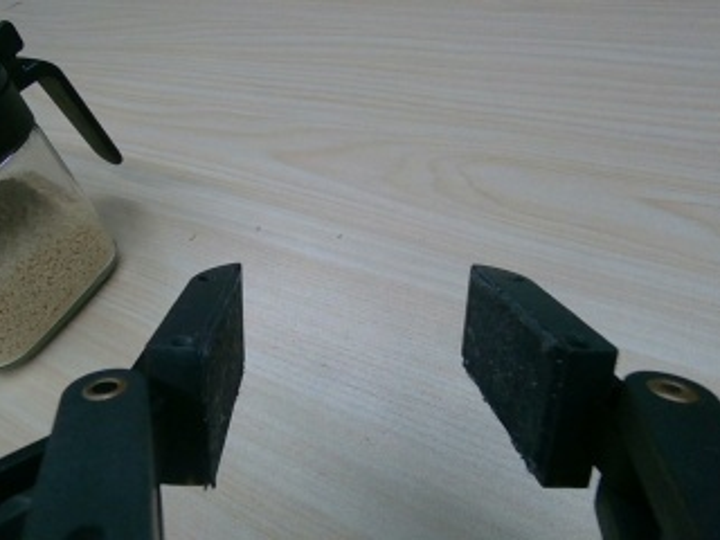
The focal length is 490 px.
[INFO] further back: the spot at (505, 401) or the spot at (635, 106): the spot at (635, 106)
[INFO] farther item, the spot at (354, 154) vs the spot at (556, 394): the spot at (354, 154)
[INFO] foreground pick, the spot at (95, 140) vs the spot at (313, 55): the spot at (95, 140)
